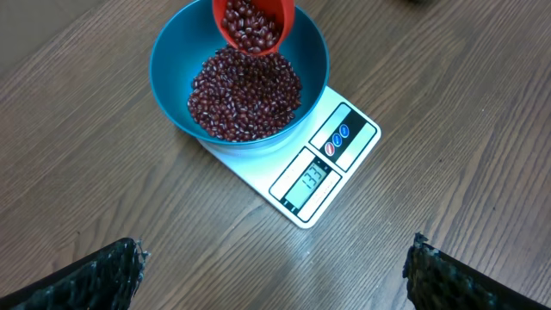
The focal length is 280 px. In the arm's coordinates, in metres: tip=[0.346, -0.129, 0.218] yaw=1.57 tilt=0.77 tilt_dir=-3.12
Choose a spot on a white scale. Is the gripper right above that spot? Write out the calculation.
White scale: pixel (297, 167)
Where the gripper would land: (279, 249)
Gap right in the image ≈ 0.020 m
Gap up in the image ≈ 0.087 m
Image right, in the arm's axes = (cos(yaw), sin(yaw)) = (cos(1.57), sin(1.57)) = (0.001, 1.000)
Image up, in the arm's axes = (-sin(yaw), cos(yaw)) = (-1.000, 0.001)
Move = gap right × image right + gap up × image up = 0.020 × (0.001, 1.000) + 0.087 × (-1.000, 0.001) = (-0.087, 0.020) m
Target = tip + move = (0.346, -0.129) + (-0.087, 0.020) = (0.259, -0.109) m
Length of the move = √((-0.087)² + 0.020²) = 0.089 m
Lined up (within 0.02 m)? 0.089 ≥ 0.02, so no
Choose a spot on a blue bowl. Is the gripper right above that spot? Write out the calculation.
Blue bowl: pixel (190, 39)
Where the gripper would land: (279, 249)
Gap right in the image ≈ -0.096 m
Gap up in the image ≈ 0.213 m
Image right, in the arm's axes = (cos(yaw), sin(yaw)) = (cos(1.57), sin(1.57)) = (0.001, 1.000)
Image up, in the arm's axes = (-sin(yaw), cos(yaw)) = (-1.000, 0.001)
Move = gap right × image right + gap up × image up = -0.096 × (0.001, 1.000) + 0.213 × (-1.000, 0.001) = (-0.213, -0.096) m
Target = tip + move = (0.346, -0.129) + (-0.213, -0.096) = (0.133, -0.225) m
Length of the move = √((-0.213)² + (-0.096)²) = 0.234 m
Lined up (within 0.02 m)? 0.234 ≥ 0.02, so no
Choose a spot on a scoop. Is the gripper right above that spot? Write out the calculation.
Scoop: pixel (284, 12)
Where the gripper would land: (279, 249)
Gap right in the image ≈ 0.004 m
Gap up in the image ≈ 0.159 m
Image right, in the arm's axes = (cos(yaw), sin(yaw)) = (cos(1.57), sin(1.57)) = (0.001, 1.000)
Image up, in the arm's axes = (-sin(yaw), cos(yaw)) = (-1.000, 0.001)
Move = gap right × image right + gap up × image up = 0.004 × (0.001, 1.000) + 0.159 × (-1.000, 0.001) = (-0.159, 0.004) m
Target = tip + move = (0.346, -0.129) + (-0.159, 0.004) = (0.187, -0.125) m
Length of the move = √((-0.159)² + 0.004²) = 0.159 m
Lined up (within 0.02 m)? 0.159 ≥ 0.02, so no
